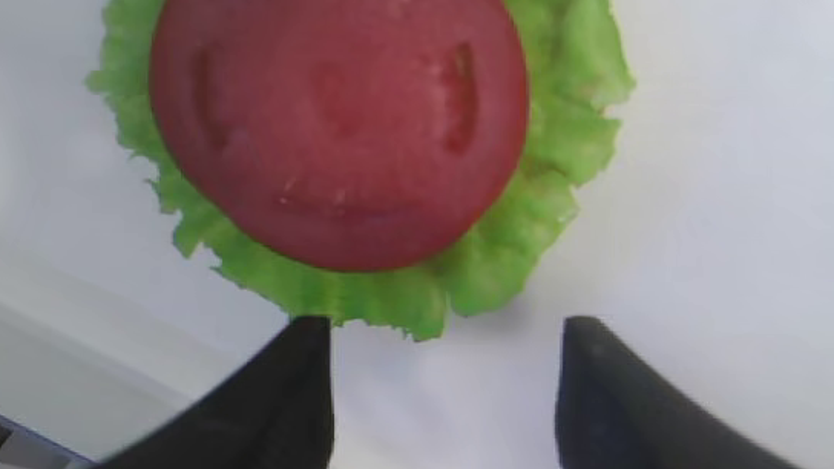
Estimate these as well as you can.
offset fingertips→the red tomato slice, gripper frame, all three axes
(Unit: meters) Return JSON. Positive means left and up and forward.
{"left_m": 0.022, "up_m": 0.038, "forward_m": 0.051}
